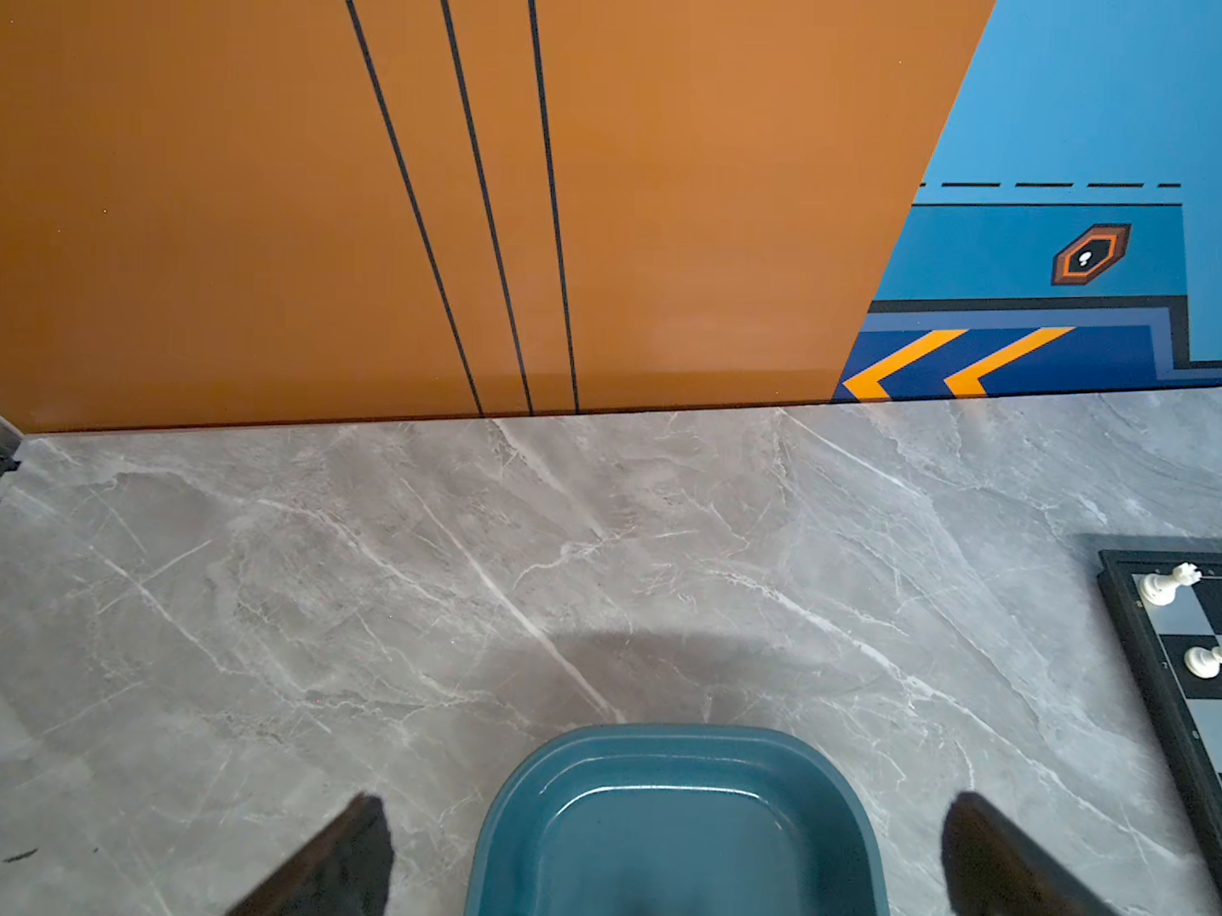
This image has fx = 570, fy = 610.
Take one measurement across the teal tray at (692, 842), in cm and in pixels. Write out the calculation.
True span ≈ 16.3 cm
Edges: (472, 873), (881, 873)
Apparent span = 881 - 472 = 409 px
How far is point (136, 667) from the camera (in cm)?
31.8
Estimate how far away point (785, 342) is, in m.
0.41
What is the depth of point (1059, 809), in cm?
30.6
